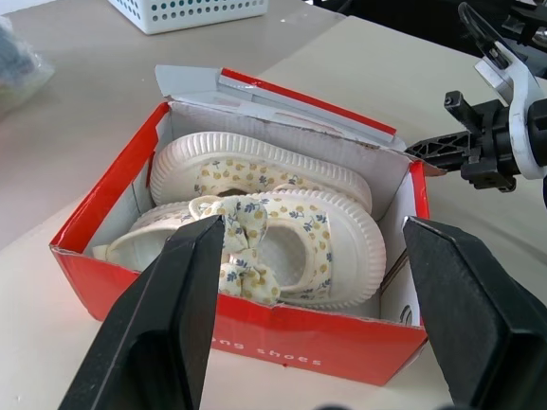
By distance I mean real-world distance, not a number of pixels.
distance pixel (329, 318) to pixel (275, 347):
4.7 cm
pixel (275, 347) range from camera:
19.7 cm
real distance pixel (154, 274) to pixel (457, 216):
31.0 cm
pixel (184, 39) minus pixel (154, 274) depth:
43.2 cm
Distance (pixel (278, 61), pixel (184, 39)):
12.9 cm
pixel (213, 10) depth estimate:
52.4 cm
